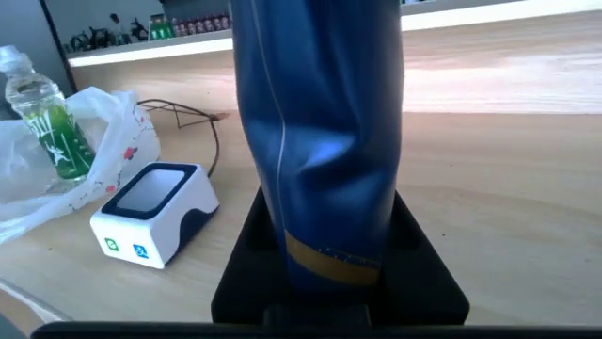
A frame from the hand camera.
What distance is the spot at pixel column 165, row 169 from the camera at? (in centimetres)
41.8 cm

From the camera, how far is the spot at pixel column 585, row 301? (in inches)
9.7 in

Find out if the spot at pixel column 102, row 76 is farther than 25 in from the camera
yes

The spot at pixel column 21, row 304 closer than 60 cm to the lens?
yes

